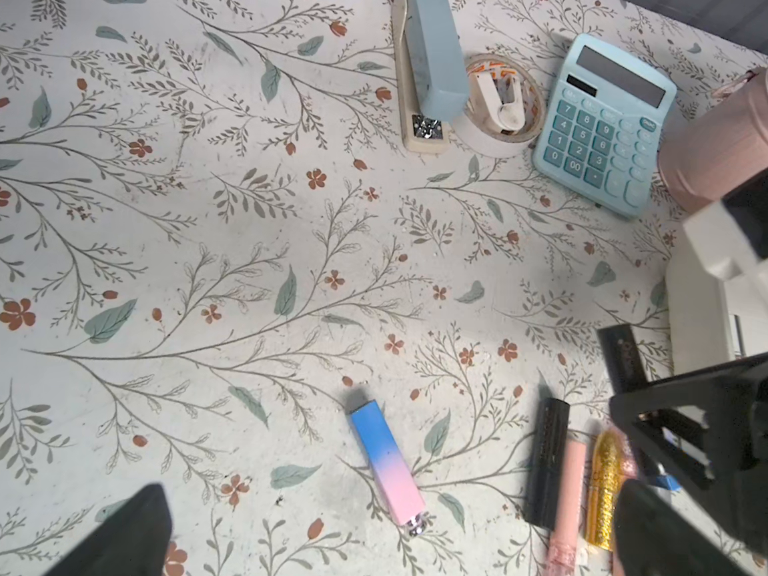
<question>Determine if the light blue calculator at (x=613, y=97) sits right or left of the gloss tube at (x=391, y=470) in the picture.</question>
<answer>Right.</answer>
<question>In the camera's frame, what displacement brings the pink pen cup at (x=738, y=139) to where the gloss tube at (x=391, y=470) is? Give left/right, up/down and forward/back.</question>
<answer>Left: 303mm, down: 218mm and back: 113mm.</answer>
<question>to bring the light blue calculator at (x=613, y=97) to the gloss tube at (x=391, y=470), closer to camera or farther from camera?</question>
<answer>Closer.</answer>
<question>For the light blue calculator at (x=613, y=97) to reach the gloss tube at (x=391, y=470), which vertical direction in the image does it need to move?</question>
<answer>Down.</answer>
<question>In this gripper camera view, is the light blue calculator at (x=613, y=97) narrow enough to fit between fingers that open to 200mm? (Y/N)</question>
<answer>Y.</answer>
